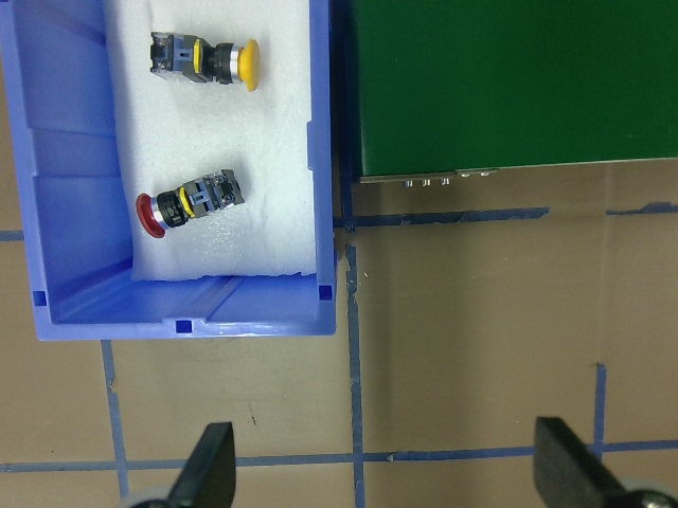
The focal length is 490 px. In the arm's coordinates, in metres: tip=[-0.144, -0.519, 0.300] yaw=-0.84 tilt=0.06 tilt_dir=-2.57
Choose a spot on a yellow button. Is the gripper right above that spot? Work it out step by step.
Yellow button: at (248, 58)
Going straight down, the gripper lands at: (358, 265)
Offset right in the image ≈ -0.085 m
Offset up in the image ≈ 0.172 m
Image right, in the arm's axes = (cos(yaw), sin(yaw)) = (cos(-0.84), sin(-0.84)) = (0.667, -0.745)
Image up, in the arm's axes = (-sin(yaw), cos(yaw)) = (0.745, 0.667)
Move = offset right × image right + offset up × image up = -0.085 × (0.667, -0.745) + 0.172 × (0.745, 0.667) = (0.071, 0.178) m
New position = tip + move = (-0.144, -0.519) + (0.071, 0.178) = (-0.073, -0.341) m
Length of the move = √(0.071² + 0.178²) = 0.192 m
Lined up (within 0.02 m)? 0.192 ≥ 0.02, so no
